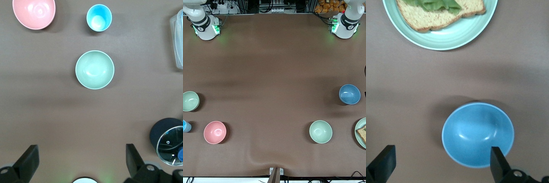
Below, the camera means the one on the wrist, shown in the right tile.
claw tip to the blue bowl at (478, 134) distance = 201 mm
